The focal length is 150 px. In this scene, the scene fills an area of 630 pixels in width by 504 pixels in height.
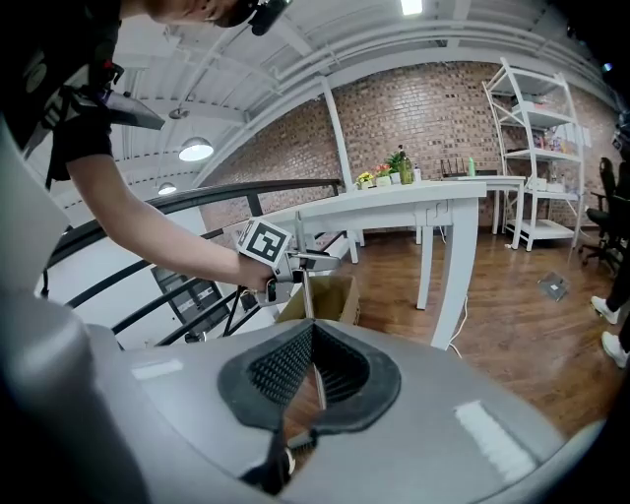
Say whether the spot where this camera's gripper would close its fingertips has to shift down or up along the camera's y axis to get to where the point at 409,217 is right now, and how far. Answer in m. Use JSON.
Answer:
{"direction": "up", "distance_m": 0.112}

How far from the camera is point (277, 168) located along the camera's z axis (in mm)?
2511

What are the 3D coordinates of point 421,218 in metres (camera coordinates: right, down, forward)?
(0.197, -0.056, 0.241)

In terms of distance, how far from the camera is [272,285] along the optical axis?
264mm

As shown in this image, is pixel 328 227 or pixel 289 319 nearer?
pixel 328 227

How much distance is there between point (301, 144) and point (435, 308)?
8.656 ft

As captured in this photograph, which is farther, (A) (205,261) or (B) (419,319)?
(B) (419,319)

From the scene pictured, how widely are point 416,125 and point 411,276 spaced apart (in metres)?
1.78

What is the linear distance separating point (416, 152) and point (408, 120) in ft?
1.37

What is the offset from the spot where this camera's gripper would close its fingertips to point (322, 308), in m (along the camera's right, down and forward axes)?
(0.051, 0.370, 0.882)

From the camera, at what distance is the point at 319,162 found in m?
2.11

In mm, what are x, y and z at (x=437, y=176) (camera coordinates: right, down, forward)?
(1489, -872, 1420)

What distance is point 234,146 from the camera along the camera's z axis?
269.2cm

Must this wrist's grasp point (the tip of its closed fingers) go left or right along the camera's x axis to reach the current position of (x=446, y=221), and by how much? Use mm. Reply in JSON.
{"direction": "right", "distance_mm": 244}

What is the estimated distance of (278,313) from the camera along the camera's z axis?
71.4 cm

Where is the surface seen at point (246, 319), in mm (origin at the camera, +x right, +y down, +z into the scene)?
(-405, 418, 773)

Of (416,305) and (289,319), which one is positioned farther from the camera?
(416,305)

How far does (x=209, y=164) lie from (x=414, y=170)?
4604 millimetres

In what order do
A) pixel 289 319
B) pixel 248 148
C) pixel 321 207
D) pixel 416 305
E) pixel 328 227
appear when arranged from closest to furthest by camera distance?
pixel 321 207 < pixel 328 227 < pixel 289 319 < pixel 416 305 < pixel 248 148

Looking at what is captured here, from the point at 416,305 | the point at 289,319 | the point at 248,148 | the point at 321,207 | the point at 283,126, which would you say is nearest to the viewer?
the point at 321,207

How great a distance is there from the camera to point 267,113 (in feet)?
6.49

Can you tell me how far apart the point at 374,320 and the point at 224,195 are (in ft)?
3.68

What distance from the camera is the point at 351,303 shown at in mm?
693

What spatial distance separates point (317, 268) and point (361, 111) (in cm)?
228.6

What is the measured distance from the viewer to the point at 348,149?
181.9 cm

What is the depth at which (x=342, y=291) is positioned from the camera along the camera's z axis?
35.17 inches

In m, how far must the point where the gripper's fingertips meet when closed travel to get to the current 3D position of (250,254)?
0.16
